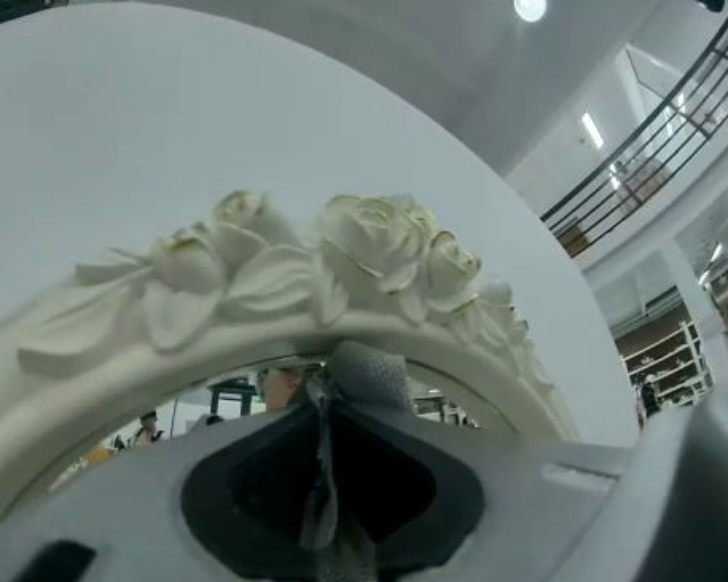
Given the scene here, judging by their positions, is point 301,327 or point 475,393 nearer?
point 301,327

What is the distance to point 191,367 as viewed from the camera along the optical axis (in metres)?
0.065

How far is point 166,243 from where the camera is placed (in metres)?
0.061

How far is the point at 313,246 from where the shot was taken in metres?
0.097

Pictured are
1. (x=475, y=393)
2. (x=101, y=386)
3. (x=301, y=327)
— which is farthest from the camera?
(x=475, y=393)

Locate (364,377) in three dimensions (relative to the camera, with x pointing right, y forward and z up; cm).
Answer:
(0.1, 11.0, -4.0)

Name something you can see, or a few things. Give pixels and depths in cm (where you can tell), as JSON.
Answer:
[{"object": "vanity mirror", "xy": [39, 369]}, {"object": "grey cloth", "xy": [368, 380], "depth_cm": 11.1}]

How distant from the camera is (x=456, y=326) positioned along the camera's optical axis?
0.137 meters

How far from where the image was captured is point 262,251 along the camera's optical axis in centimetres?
8.2

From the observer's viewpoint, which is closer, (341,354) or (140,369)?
(140,369)

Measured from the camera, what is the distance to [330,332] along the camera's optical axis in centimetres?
10.3

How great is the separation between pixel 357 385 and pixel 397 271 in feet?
0.187

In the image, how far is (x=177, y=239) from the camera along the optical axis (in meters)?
0.062

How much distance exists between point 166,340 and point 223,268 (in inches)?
1.20

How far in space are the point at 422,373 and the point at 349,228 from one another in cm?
10.7

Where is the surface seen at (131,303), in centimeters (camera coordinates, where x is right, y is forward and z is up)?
(-7.1, 5.3, -0.4)

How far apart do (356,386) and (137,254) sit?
0.105 metres

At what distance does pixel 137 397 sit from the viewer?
53 mm
